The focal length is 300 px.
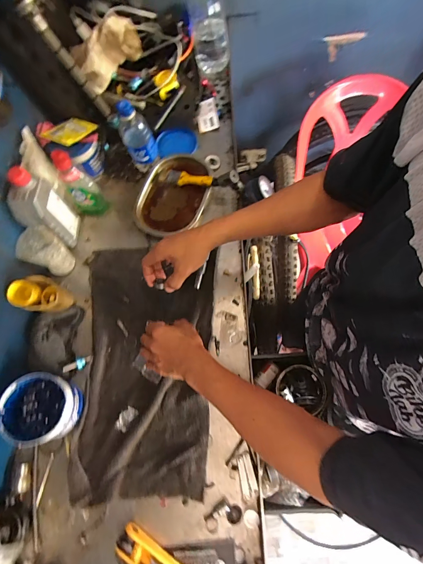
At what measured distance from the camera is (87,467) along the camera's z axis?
0.512 metres

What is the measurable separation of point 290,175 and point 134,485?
85.6 centimetres

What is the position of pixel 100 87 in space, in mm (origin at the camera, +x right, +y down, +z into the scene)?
(-270, -477, 748)

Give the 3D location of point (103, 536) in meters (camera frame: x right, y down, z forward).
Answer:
(-0.173, 0.413, 0.491)

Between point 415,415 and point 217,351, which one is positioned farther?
point 217,351

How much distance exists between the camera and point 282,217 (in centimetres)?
46.9

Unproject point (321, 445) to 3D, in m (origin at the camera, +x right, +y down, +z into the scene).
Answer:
(0.124, 0.183, 0.323)

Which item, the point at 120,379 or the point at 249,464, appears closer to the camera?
the point at 249,464

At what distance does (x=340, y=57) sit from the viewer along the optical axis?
965 mm

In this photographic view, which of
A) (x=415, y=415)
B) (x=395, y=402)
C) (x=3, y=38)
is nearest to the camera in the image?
(x=415, y=415)

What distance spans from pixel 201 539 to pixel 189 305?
1.299 feet

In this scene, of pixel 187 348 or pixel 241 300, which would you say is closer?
pixel 187 348

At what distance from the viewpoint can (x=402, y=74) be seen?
1.015 m

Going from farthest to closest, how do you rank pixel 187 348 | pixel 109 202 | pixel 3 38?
pixel 109 202 → pixel 3 38 → pixel 187 348

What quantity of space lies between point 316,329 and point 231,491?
31.3 centimetres

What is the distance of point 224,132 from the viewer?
78.1cm

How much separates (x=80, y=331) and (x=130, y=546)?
1.219ft

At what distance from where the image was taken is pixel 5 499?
0.500m

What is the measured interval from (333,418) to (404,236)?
45.8 cm

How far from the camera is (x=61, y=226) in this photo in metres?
0.620

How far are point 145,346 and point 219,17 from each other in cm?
85.7

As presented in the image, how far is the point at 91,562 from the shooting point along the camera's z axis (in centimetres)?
48.4

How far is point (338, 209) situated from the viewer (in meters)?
0.453
